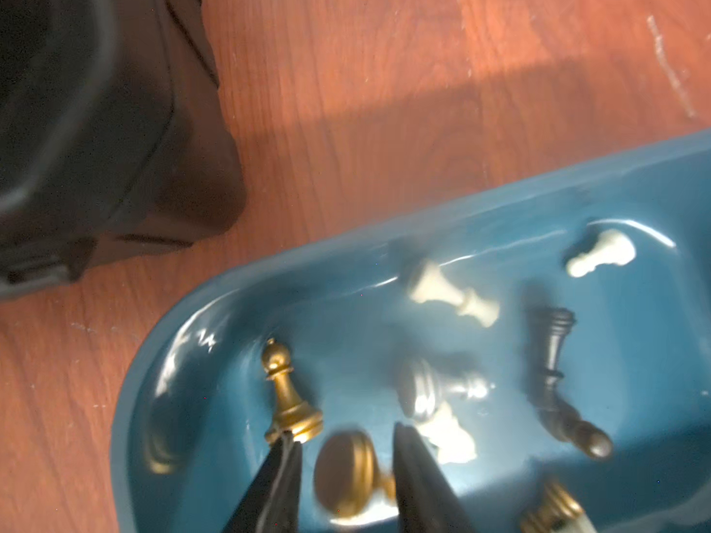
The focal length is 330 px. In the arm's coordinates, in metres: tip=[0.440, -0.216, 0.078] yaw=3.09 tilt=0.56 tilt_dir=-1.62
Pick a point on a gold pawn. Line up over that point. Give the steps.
Gold pawn: pixel (289, 392)
Where the gripper would land: (352, 373)
Gap right in the picture ≈ -0.028 m
Gap up in the picture ≈ -0.003 m
Picture right, in the arm's axes = (cos(yaw), sin(yaw)) = (cos(3.09), sin(3.09)) = (-0.999, 0.052)
Picture up, in the arm's axes = (-sin(yaw), cos(yaw)) = (-0.052, -0.999)
Move = gap right × picture right + gap up × picture up = -0.028 × (-0.999, 0.052) + (-0.003) × (-0.052, -0.999) = (0.028, 0.002) m
New position = tip + move = (0.440, -0.216) + (0.028, 0.002) = (0.468, -0.214) m
Distance to move = √(0.028² + 0.002²) = 0.028 m
Lined up before moving (within 0.02 m)? 0.028 ≥ 0.02, so no
